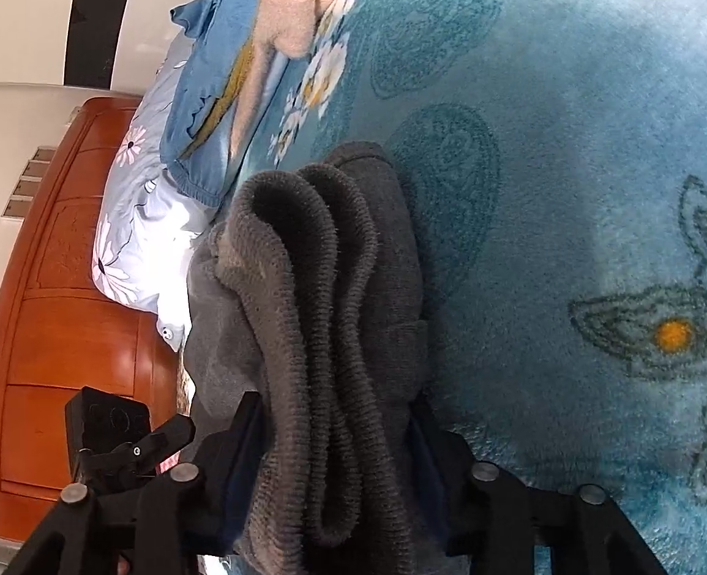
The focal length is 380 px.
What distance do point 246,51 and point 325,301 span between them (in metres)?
0.405

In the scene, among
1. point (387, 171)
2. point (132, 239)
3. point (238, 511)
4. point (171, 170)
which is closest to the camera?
point (238, 511)

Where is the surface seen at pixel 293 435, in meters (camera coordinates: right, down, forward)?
(-0.015, 0.038, 0.090)

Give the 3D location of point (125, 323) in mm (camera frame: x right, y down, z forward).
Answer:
(-620, 92, 888)

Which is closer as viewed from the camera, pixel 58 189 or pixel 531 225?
pixel 531 225

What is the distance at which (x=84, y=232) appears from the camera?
3.103 ft

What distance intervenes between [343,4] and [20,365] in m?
1.072

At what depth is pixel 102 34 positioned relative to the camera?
1199mm

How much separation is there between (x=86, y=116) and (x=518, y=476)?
1.832 metres

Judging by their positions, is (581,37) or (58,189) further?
(58,189)

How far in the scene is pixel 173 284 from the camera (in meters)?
0.748

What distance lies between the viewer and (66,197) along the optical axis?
0.985 m

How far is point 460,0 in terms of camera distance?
136 millimetres

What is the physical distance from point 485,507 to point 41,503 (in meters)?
1.017

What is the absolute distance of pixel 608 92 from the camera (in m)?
0.076

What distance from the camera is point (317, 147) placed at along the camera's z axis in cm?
27.4

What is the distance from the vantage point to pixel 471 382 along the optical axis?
0.111 m

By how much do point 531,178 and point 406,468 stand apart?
92mm

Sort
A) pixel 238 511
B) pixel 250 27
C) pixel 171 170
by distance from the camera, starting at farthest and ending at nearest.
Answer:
1. pixel 171 170
2. pixel 250 27
3. pixel 238 511

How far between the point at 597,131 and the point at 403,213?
3.10 inches

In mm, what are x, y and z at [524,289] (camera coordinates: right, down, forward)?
(49, 0, 99)

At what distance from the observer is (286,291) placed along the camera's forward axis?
4.03 inches

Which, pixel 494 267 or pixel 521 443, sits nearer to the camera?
pixel 521 443
